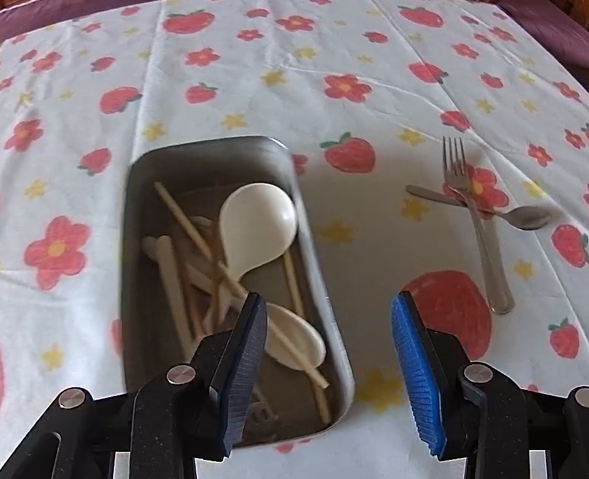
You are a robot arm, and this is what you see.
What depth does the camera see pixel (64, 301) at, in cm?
The camera is 25.5 centimeters from pixel (64, 301).
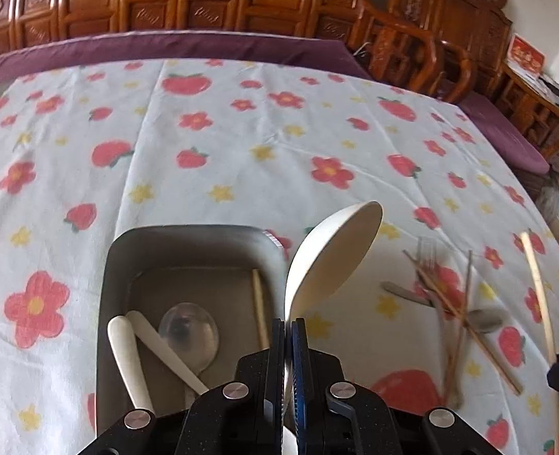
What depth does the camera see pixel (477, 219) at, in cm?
The camera is 38.6 centimeters from pixel (477, 219).
